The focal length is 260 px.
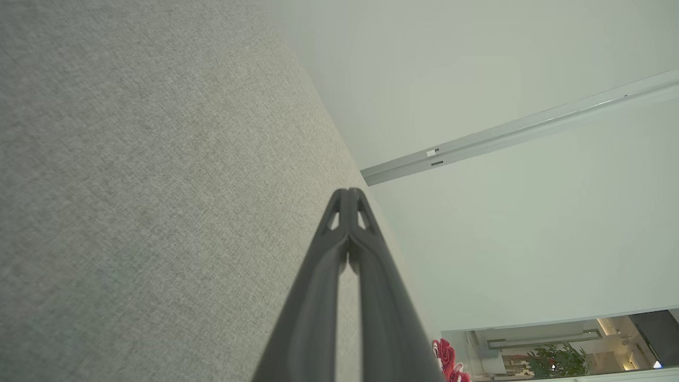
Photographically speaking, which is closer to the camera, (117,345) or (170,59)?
(117,345)

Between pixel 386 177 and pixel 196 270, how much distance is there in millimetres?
735

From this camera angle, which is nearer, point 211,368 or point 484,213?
point 211,368

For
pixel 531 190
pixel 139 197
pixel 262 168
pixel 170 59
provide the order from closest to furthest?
pixel 139 197, pixel 170 59, pixel 262 168, pixel 531 190

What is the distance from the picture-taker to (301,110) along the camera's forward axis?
0.33 metres

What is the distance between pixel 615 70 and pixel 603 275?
0.78 metres

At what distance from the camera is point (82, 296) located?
106 millimetres

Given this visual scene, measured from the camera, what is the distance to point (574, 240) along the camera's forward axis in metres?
0.86

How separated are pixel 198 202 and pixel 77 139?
67 millimetres

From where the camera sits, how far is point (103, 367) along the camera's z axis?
0.347 feet

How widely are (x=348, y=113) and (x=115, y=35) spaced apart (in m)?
0.61

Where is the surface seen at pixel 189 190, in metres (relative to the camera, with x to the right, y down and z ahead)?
(-0.094, 0.005, 0.161)

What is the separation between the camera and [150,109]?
0.15m

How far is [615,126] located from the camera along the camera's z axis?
2.072ft

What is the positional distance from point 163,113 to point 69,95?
1.80 inches

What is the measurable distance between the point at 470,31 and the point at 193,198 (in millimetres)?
658

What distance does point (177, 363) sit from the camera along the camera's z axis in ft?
0.43

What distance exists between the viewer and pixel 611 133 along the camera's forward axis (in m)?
0.64

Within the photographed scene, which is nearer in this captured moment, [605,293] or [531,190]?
[531,190]

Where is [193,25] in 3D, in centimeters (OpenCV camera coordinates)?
(-11.9, -12.7, 20.6)

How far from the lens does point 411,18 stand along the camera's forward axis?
576 mm

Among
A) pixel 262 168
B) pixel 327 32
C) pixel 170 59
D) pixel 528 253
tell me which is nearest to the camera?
pixel 170 59

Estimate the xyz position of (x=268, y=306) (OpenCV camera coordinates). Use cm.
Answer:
(-5.3, 9.2, 19.1)
